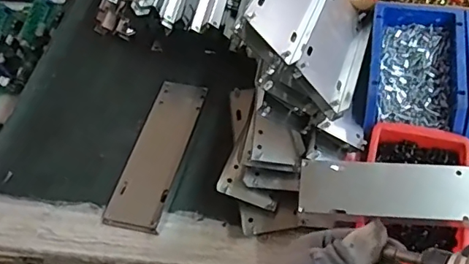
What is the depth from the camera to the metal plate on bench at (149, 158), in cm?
55.4
